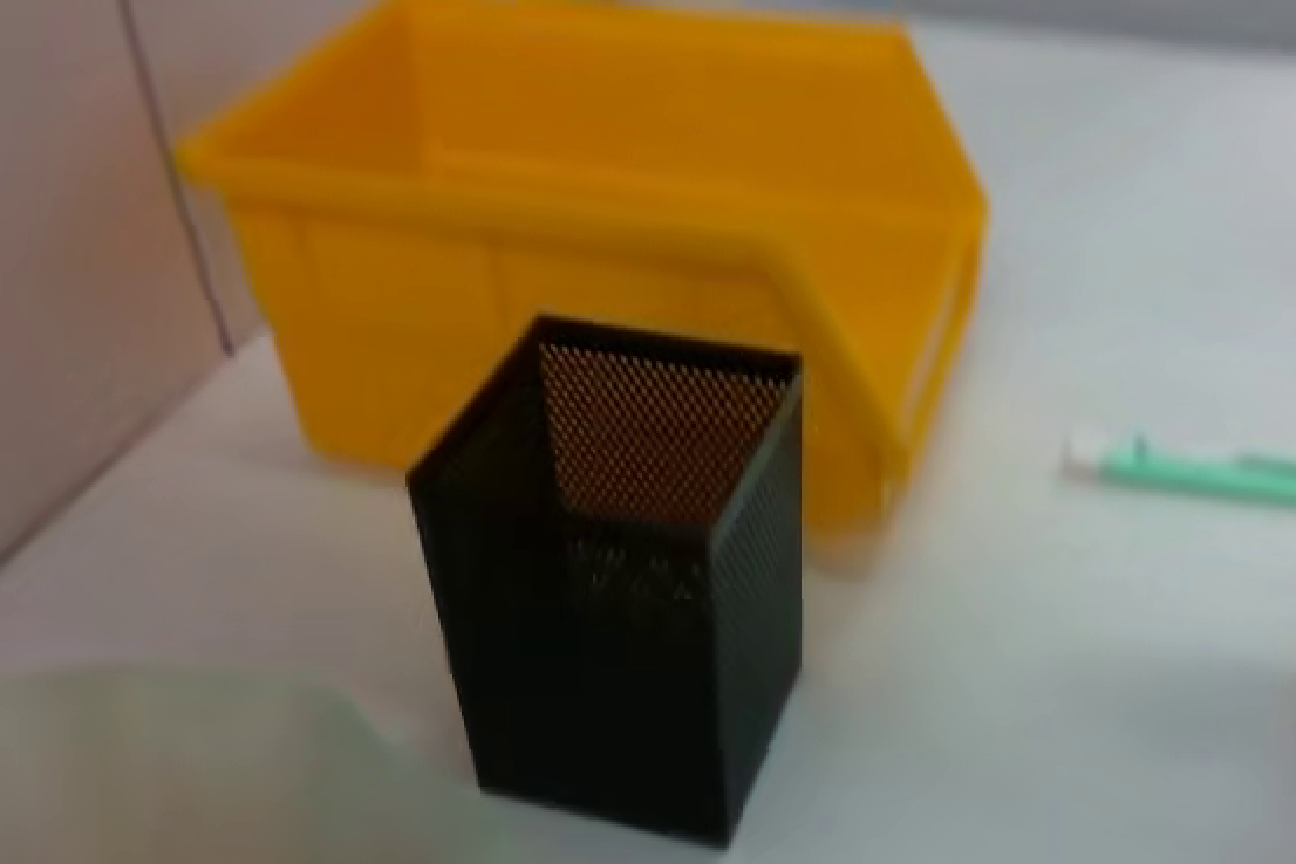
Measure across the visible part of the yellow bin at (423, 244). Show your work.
Actual size ~ 25.2 cm
Edge pixels: (192, 174), (971, 299)
Size in pixels = sqrt((971 - 192)**2 + (299 - 174)**2) = 789 px
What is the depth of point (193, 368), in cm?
52.9
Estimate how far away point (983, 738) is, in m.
0.39
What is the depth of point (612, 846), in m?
0.37
